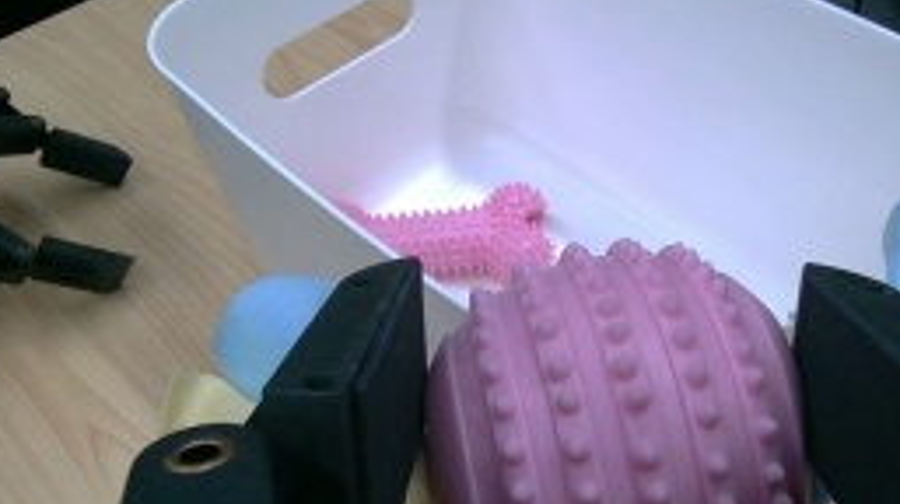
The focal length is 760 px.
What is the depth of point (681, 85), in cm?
34.3
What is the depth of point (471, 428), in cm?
9.1
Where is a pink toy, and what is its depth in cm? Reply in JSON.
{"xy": [618, 460], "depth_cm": 8.7}
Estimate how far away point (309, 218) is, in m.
0.23
